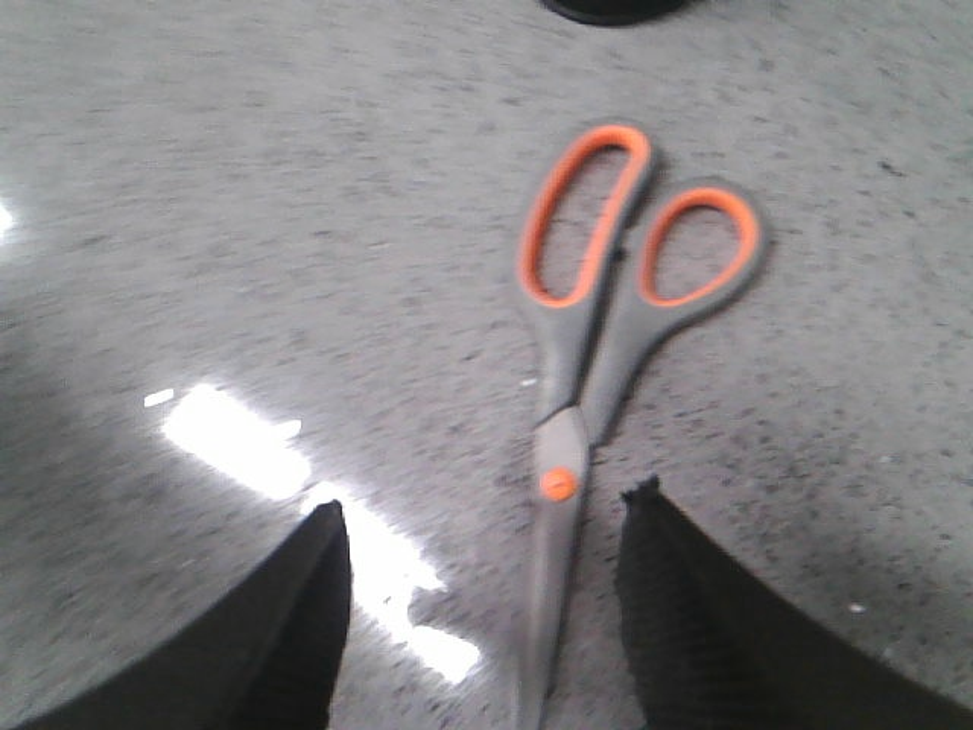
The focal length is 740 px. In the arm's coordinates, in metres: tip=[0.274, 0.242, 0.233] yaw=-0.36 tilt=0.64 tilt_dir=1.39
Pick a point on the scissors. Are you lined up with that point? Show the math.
Scissors: pixel (596, 333)
Going straight down, the gripper lands at: (546, 552)
Offset right in the image ~ 0.020 m
Offset up in the image ~ 0.067 m
Image right, in the arm's axes = (cos(yaw), sin(yaw)) = (cos(-0.36), sin(-0.36)) = (0.936, -0.352)
Image up, in the arm's axes = (-sin(yaw), cos(yaw)) = (0.352, 0.936)
Move = offset right * image right + offset up * image up = 0.020 * (0.936, -0.352) + 0.067 * (0.352, 0.936) = (0.042, 0.056) m
Goal = tip + move = (0.274, 0.242) + (0.042, 0.056) = (0.316, 0.298) m
Distance to move = sqrt(0.042**2 + 0.056**2) = 0.070 m
Lined up (within 0.02 m)? 0.070 >= 0.02, so no
